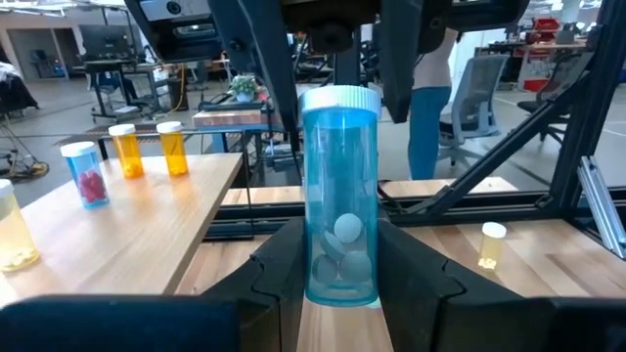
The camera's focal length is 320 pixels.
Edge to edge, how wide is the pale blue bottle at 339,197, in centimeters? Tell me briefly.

To grasp the pale blue bottle at 339,197, the gripper must open about 2.1 cm.

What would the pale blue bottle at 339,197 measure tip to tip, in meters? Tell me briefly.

A ruler laid along the pale blue bottle at 339,197 would read about 0.061 m.

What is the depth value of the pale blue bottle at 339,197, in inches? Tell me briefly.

In this image, the depth of the pale blue bottle at 339,197 is roughly 3.5 in.

